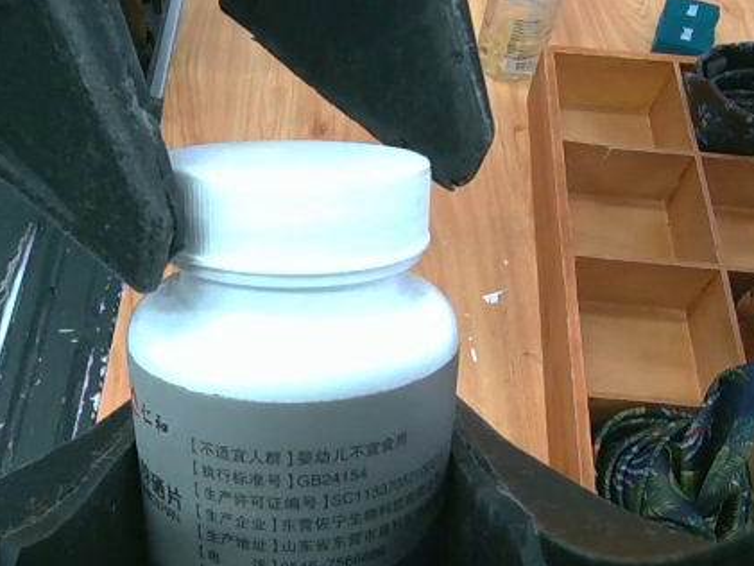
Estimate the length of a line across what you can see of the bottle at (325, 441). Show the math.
True span ≈ 4.5 cm
Endpoints: (137, 441), (450, 441)
Span in pixels = 450 - 137 = 313 px
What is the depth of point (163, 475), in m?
0.096
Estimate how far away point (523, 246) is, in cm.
44.5
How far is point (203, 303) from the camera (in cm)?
9.0
